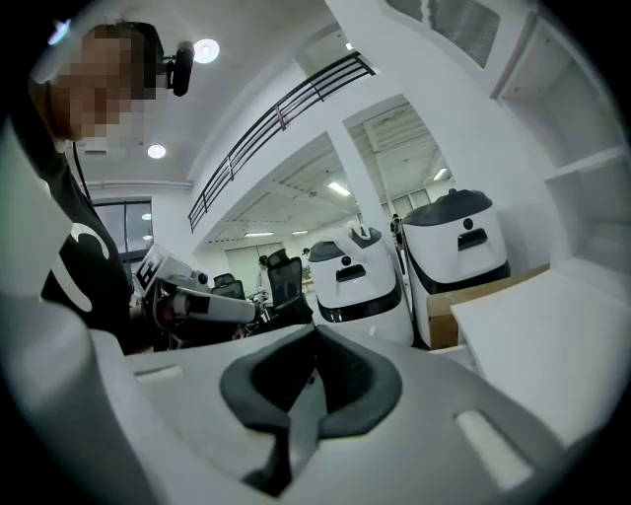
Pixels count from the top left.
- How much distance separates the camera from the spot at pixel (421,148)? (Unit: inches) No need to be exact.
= 110
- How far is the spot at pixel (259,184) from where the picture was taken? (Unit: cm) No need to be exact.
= 227
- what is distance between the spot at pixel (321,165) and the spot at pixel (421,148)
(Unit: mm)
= 2648
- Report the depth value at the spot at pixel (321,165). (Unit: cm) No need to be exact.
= 267
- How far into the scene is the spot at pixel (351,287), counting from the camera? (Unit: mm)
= 836
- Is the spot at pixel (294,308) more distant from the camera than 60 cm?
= Yes.
